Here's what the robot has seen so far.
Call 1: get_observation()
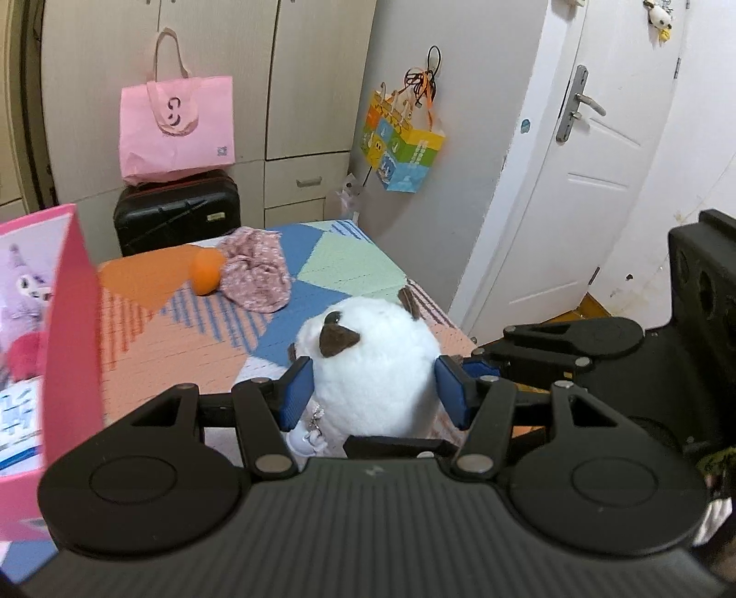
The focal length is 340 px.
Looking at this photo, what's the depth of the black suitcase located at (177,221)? 74.1 cm
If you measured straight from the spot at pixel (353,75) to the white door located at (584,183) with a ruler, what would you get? 83.4 cm
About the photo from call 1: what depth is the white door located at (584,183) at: 88.0 cm
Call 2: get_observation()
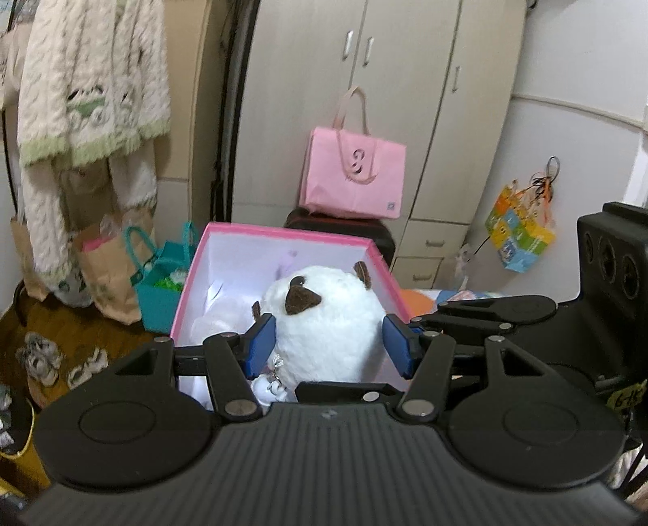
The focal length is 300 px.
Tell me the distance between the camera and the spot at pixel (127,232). 79.1 cm
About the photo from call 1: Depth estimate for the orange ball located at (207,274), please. 31.2 cm
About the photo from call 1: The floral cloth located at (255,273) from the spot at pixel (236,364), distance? 9.4 cm
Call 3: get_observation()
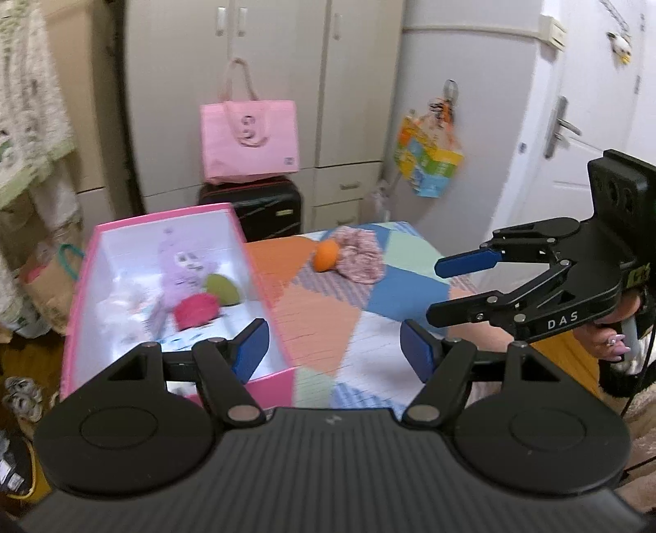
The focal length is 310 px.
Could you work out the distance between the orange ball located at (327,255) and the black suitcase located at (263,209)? 55.0 cm
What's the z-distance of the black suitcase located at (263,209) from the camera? 94.2 cm
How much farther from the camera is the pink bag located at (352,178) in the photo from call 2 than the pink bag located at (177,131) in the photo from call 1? 21.4 cm
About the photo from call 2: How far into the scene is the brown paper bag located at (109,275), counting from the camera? 75.6 cm
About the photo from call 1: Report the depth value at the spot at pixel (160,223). 71.9 cm
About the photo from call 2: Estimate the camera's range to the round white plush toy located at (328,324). 13.6 cm
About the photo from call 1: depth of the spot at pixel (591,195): 93.6 cm
